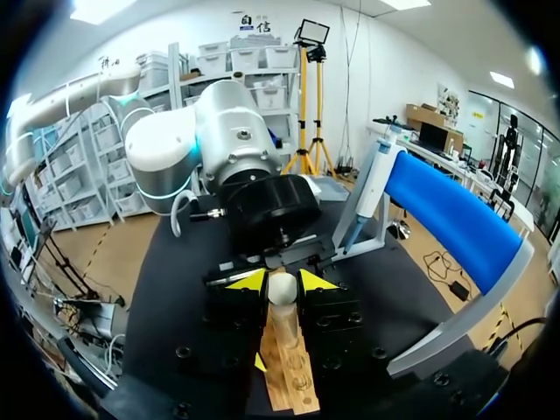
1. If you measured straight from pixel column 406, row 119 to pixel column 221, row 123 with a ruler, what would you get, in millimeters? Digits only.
3515
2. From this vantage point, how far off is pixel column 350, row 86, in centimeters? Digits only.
205.3
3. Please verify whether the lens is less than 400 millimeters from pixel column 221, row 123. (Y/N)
Y
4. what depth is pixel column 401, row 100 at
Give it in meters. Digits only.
2.277
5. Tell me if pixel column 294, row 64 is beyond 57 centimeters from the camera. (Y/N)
Y
